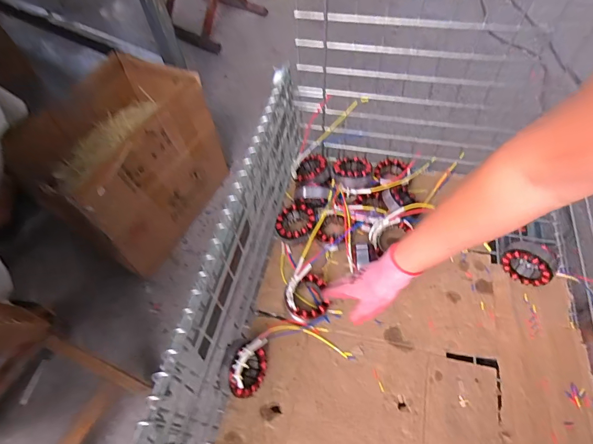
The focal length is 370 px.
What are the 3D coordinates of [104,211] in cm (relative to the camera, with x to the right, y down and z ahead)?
(-36.5, -2.0, 70.6)

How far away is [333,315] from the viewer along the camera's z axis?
695mm

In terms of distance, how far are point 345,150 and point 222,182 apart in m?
0.370

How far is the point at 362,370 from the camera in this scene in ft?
2.107

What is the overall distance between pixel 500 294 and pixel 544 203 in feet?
1.451

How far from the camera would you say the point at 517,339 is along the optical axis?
2.171 ft

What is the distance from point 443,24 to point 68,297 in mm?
1017

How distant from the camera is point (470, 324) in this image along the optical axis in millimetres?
677

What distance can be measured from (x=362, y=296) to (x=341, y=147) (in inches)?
17.23

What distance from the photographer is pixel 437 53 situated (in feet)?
2.063

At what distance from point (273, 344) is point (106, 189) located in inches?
16.79

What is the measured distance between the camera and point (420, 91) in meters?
0.695

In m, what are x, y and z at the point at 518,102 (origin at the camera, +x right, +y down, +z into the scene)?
(0.398, -0.214, 0.667)

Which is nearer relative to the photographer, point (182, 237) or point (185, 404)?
point (185, 404)

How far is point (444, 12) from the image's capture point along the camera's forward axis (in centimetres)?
57.5

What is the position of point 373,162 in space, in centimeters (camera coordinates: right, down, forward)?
(18.3, -14.3, 88.6)

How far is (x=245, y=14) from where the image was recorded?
1487 millimetres

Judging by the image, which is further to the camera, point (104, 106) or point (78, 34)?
point (78, 34)

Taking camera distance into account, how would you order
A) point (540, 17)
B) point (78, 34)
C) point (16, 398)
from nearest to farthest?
point (540, 17)
point (16, 398)
point (78, 34)

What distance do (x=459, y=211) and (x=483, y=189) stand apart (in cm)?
3.3

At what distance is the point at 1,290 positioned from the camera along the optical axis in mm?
462

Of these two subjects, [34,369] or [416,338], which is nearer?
[416,338]

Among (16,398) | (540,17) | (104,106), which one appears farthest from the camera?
(104,106)
